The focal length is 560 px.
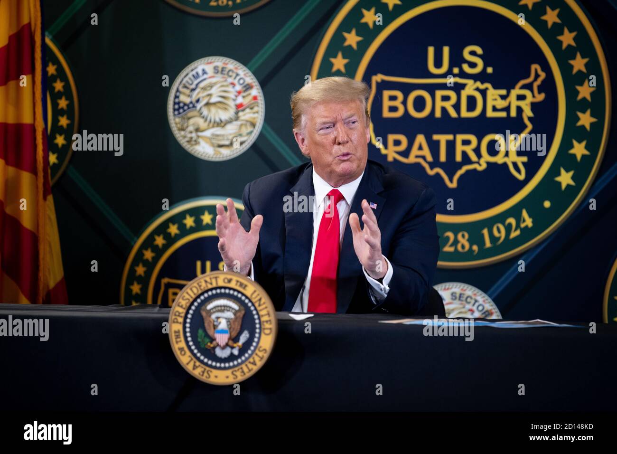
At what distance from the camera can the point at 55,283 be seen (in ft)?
9.64

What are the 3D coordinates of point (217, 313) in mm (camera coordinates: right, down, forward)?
(-168, 160, 1038)

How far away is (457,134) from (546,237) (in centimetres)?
77

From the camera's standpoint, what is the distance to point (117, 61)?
10.7ft

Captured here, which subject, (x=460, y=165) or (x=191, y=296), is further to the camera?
(x=460, y=165)

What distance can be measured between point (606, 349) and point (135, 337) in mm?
903

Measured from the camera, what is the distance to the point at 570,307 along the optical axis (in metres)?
3.18

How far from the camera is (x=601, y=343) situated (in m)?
1.06

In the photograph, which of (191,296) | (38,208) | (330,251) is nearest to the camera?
(191,296)

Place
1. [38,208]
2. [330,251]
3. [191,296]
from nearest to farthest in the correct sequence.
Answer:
[191,296] → [330,251] → [38,208]

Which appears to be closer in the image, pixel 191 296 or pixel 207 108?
pixel 191 296

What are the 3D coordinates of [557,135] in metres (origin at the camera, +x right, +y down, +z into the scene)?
(1.39, -0.51, 3.12)

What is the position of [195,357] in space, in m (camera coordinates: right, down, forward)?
(-0.21, 0.24, 1.02)

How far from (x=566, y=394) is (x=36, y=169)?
2683mm

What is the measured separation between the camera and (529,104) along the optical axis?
10.3 feet

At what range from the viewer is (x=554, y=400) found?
1040 mm

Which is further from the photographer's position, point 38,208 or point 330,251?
point 38,208

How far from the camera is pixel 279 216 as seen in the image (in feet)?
6.57

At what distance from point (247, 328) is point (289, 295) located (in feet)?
2.67

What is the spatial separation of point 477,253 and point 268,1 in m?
1.87

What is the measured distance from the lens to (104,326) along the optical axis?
3.60 feet

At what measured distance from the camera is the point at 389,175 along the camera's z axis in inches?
81.5

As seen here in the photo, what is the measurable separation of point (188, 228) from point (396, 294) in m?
1.94
